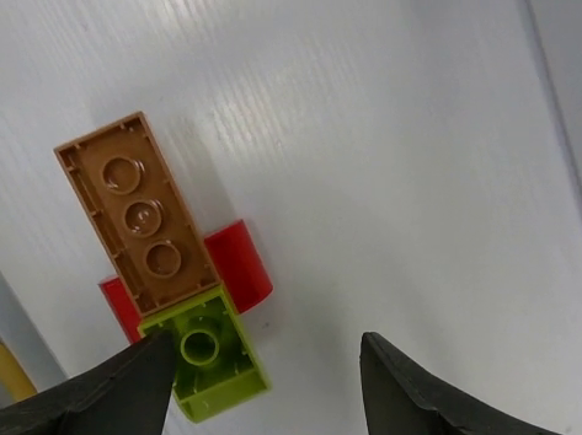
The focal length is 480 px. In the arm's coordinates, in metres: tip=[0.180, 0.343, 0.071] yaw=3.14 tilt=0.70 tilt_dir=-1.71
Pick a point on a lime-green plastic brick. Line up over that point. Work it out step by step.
Lime-green plastic brick: pixel (212, 359)
Spot straight below the gripper: (259, 312)
Gap right in the picture ≈ -0.017 m
Gap up in the picture ≈ -0.012 m
Picture right, in the arm's axes = (cos(yaw), sin(yaw)) = (cos(3.14), sin(3.14)) = (-1.000, 0.002)
Picture up, in the arm's axes = (-sin(yaw), cos(yaw)) = (-0.002, -1.000)
Move = gap right × picture right + gap up × picture up = -0.017 × (-1.000, 0.002) + (-0.012) × (-0.002, -1.000) = (0.017, 0.012) m
New position = tip + move = (0.180, 0.343) + (0.017, 0.012) = (0.197, 0.355) m
Distance to move = √(0.017² + 0.012²) = 0.021 m
Lined up before moving (within 0.02 m)? 0.021 ≥ 0.02, so no
